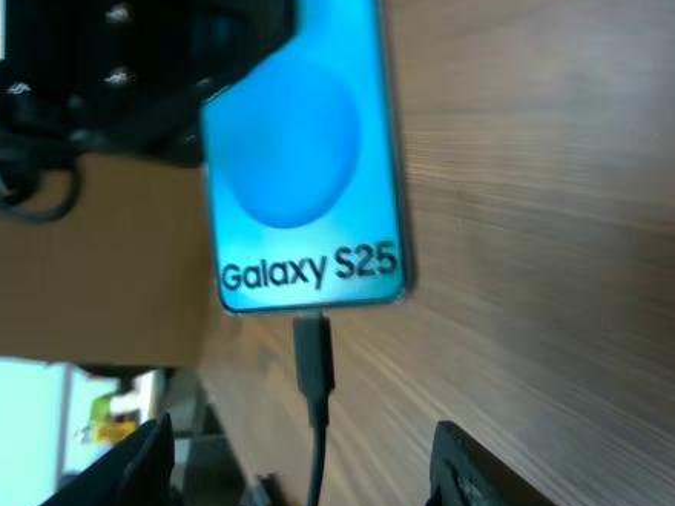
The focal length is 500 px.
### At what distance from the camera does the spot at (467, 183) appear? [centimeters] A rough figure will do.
32 cm.

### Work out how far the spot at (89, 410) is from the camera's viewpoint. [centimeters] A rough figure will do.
214 cm.

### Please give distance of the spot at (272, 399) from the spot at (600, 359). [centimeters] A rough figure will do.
41 cm.

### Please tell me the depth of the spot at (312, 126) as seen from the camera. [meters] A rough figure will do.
0.15 m.

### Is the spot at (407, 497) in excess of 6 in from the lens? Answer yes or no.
Yes.

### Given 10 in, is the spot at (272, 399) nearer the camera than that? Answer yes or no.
No.

